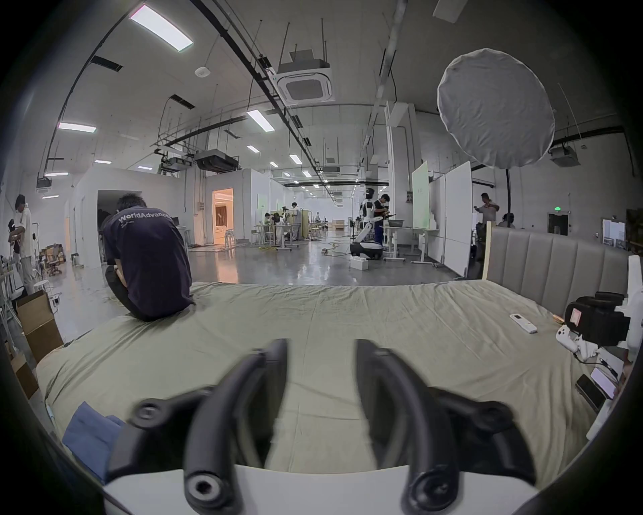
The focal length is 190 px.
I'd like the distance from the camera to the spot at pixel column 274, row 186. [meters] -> Approximately 7.514 m.
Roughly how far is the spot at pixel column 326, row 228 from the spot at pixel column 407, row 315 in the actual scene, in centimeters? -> Approximately 662.5 cm.
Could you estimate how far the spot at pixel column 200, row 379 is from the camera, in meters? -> Approximately 0.328 m.
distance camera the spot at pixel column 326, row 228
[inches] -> Approximately 281.4 in.
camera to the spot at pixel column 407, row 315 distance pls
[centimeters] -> Approximately 66.0 cm.
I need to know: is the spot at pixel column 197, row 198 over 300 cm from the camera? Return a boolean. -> True
